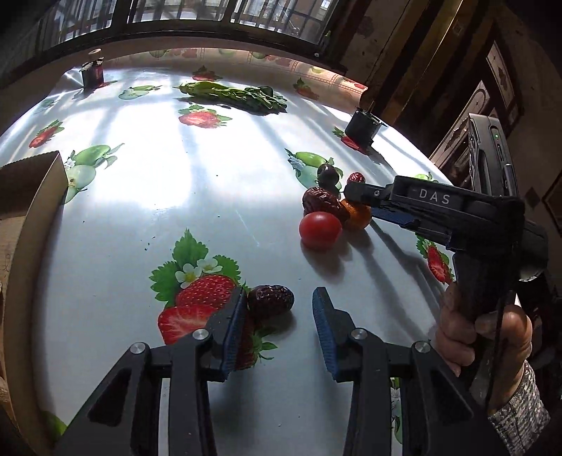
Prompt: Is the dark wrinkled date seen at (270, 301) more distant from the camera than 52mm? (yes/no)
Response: yes

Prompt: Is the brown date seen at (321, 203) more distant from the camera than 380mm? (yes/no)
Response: no

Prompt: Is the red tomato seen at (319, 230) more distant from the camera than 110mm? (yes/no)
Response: yes

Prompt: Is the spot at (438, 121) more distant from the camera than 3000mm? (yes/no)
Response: no

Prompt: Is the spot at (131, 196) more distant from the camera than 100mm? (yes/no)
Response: yes

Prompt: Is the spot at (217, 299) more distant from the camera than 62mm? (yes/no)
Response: yes

